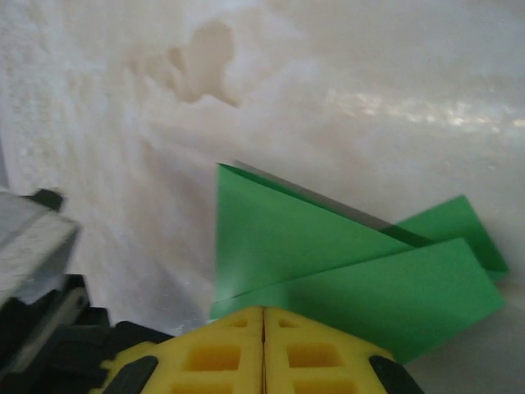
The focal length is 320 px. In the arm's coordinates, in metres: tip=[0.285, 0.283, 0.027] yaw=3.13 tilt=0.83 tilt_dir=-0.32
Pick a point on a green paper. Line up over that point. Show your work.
Green paper: at (276, 237)
Spot straight below the gripper: (297, 303)
Error right in the picture ≈ -0.004 m
Error up in the picture ≈ 0.023 m
Picture right, in the arm's axes = (cos(yaw), sin(yaw)) = (cos(3.13), sin(3.13)) = (-1.000, 0.012)
Picture up, in the arm's axes = (-sin(yaw), cos(yaw)) = (-0.012, -1.000)
Move = error right · picture right + error up · picture up = -0.004 · (-1.000, 0.012) + 0.023 · (-0.012, -1.000) = (0.004, -0.023) m
Goal = tip + move = (0.285, 0.283) + (0.004, -0.023) = (0.289, 0.260) m
Distance to move = √(0.004² + (-0.023)²) = 0.023 m
Lined up already (within 0.02 m)? 0.023 ≥ 0.02, so no
